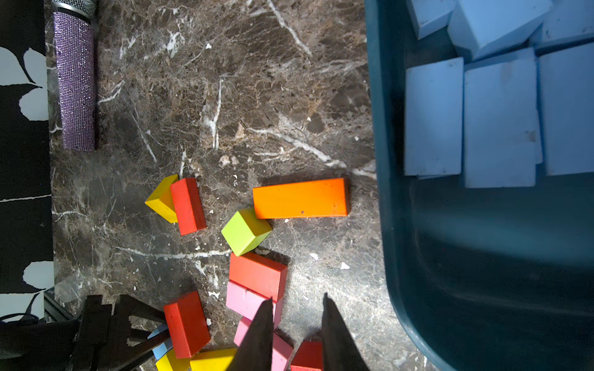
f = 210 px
| claw alignment to the dark teal tray at pixel (394, 224) | 5 cm to the right, 3 cm up. |
| depth to the dark teal tray at pixel (394, 224) | 11 cm. |
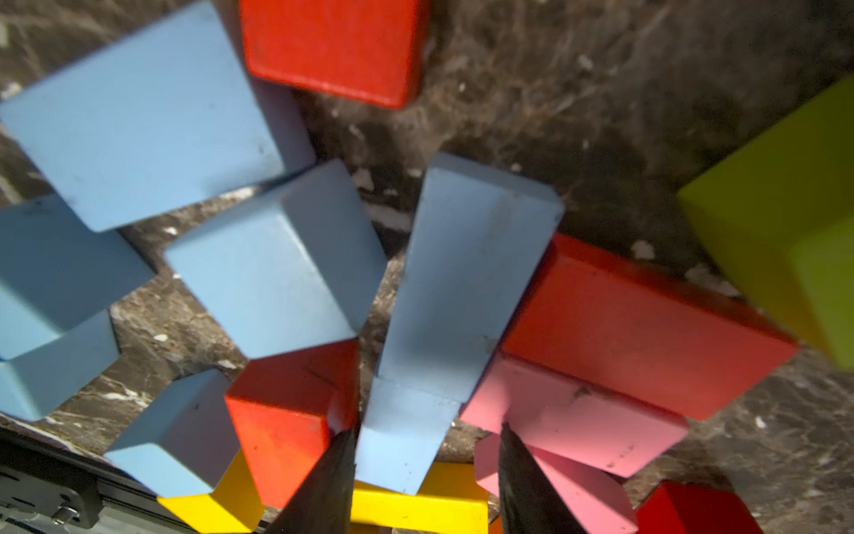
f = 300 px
| claw alignment to the pink block at pixel (573, 416) | 4 cm to the right, 1 cm up. |
| depth to the red slab at pixel (637, 324) | 7 cm. |
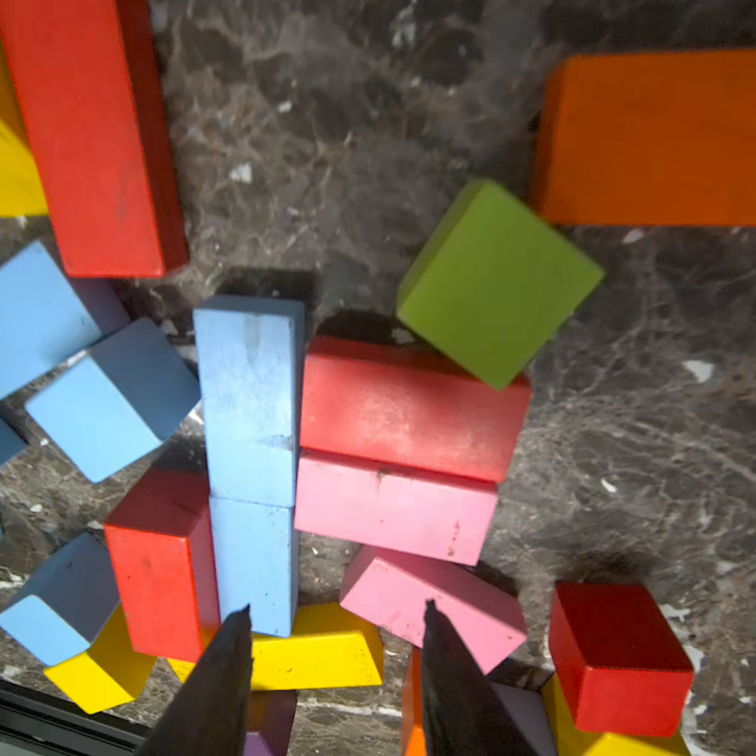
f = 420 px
| claw alignment to the blue bar | 2 cm to the left, 3 cm up. |
| depth to the blue bar | 12 cm. |
